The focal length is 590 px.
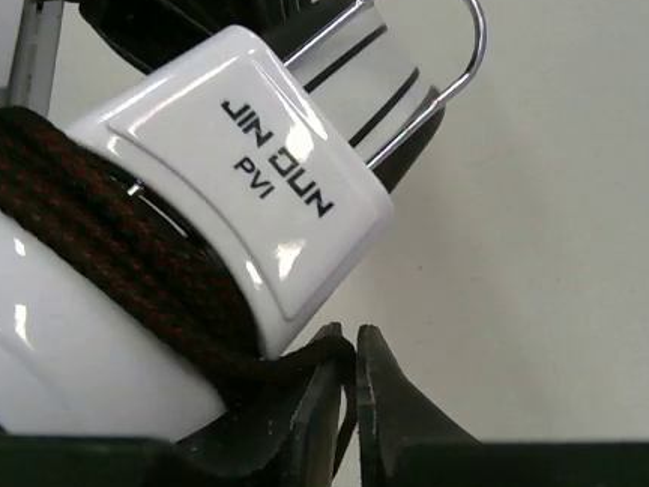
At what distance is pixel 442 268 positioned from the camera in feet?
1.496

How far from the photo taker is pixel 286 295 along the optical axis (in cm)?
10.2

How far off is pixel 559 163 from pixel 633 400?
0.724ft

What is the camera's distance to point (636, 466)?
0.106ft

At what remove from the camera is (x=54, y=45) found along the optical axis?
66.5 centimetres

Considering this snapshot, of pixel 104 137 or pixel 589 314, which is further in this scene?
pixel 589 314

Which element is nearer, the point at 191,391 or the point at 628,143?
the point at 191,391

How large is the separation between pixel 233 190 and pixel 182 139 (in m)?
0.011

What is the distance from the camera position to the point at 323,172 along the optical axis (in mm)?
105

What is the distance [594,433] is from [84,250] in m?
0.376

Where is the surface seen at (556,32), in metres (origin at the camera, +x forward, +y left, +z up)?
(0.616, -0.247, 0.225)

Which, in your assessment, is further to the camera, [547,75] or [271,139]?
[547,75]

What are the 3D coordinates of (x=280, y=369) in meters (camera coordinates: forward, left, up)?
(0.109, 0.008, -0.023)

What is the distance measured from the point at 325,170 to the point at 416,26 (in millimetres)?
584

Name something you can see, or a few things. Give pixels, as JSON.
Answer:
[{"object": "braided cord", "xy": [89, 223]}]

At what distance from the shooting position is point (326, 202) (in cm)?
10.6

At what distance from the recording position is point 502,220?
0.478 meters

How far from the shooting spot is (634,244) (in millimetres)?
453
